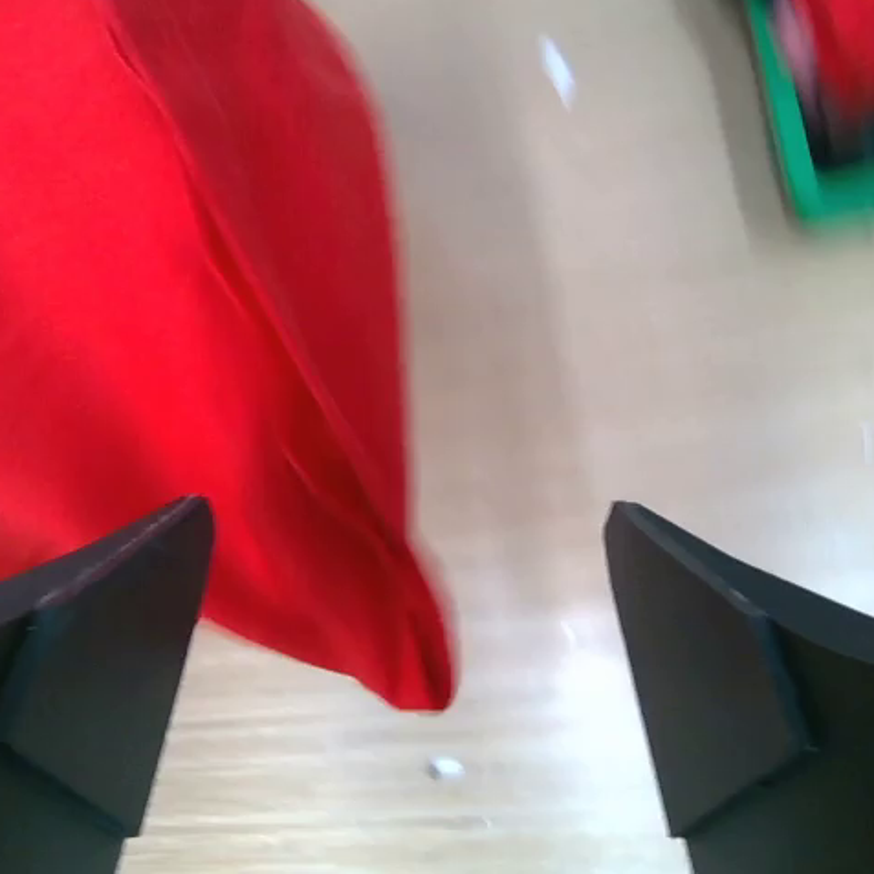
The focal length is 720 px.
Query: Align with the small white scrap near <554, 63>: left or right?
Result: right
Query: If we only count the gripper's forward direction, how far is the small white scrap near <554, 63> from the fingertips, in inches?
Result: 15.4 in
